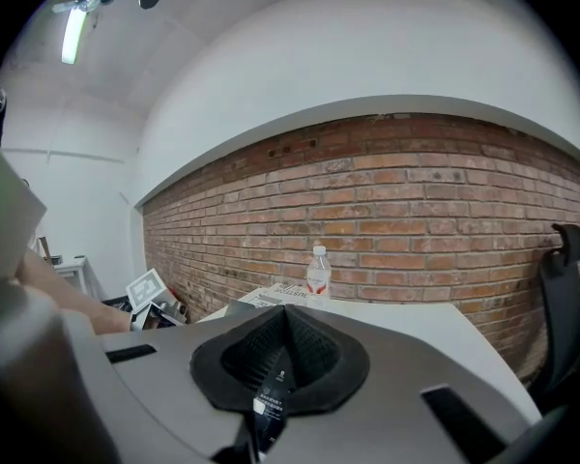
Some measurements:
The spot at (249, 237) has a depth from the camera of 69 cm.
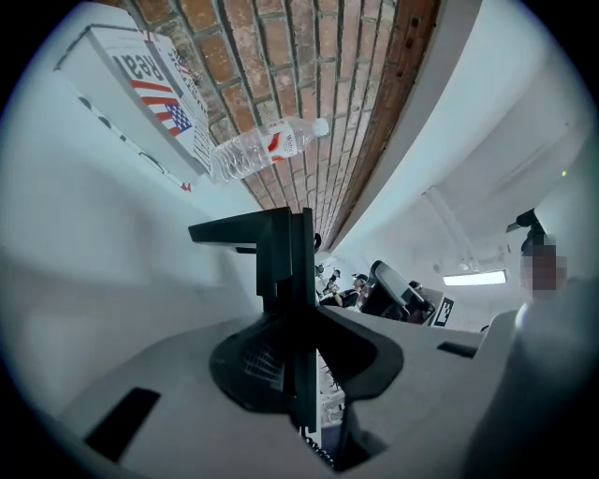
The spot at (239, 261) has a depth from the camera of 20 cm.
